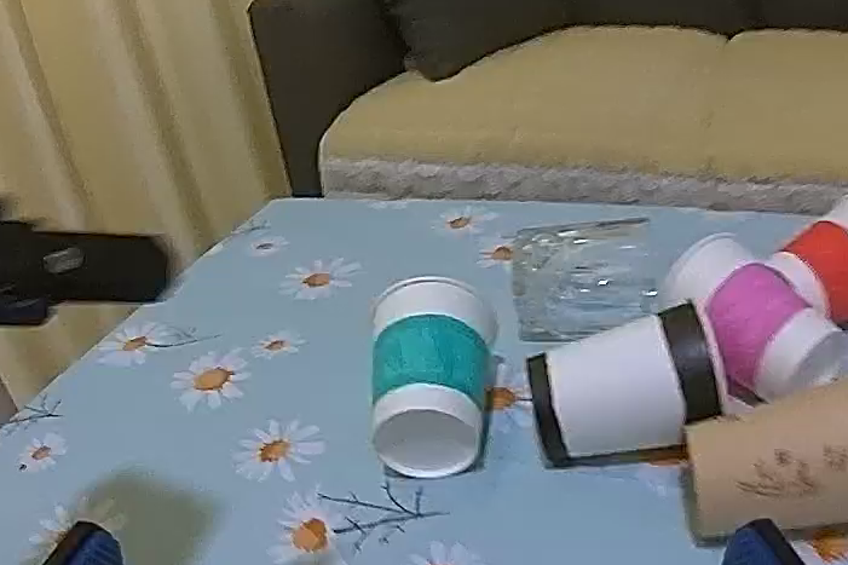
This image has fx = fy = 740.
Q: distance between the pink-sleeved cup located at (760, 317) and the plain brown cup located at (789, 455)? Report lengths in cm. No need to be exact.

10 cm

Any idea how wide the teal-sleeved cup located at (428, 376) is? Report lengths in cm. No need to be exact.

7 cm

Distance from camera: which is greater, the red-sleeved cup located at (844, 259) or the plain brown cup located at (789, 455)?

The red-sleeved cup

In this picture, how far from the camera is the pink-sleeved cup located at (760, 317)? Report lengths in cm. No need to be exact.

36 cm

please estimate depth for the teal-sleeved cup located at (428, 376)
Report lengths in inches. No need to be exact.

15 in

